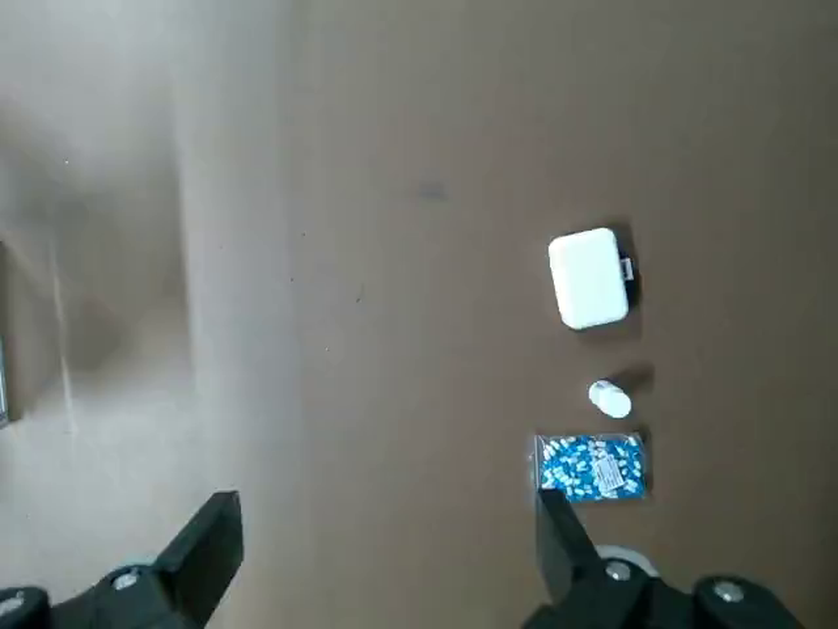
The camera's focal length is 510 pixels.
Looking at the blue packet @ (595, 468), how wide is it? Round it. 3 inches
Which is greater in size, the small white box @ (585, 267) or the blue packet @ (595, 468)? the blue packet
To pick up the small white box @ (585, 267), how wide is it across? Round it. 3 inches
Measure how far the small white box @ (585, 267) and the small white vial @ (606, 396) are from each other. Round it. 6 inches
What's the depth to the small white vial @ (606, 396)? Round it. 23 inches
